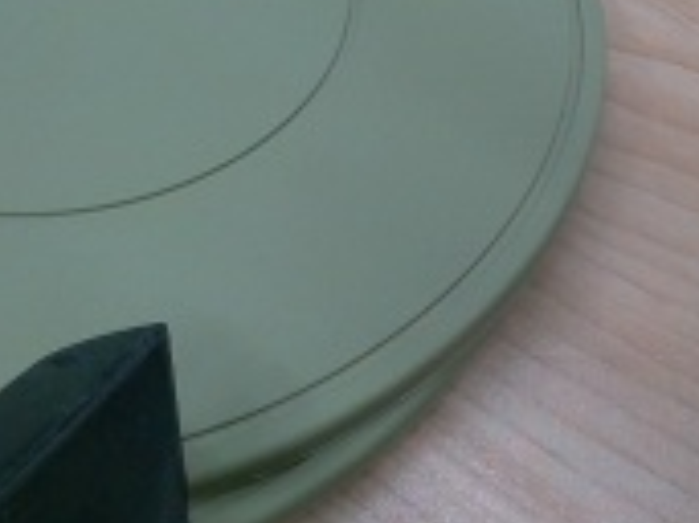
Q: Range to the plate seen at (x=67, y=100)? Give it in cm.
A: 11.9
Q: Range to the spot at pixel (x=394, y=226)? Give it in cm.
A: 11.0
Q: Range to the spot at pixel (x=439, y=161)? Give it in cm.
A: 11.5
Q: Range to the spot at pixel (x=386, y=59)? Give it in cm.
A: 12.6
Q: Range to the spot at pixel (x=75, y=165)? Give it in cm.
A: 11.1
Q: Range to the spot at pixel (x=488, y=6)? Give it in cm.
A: 13.5
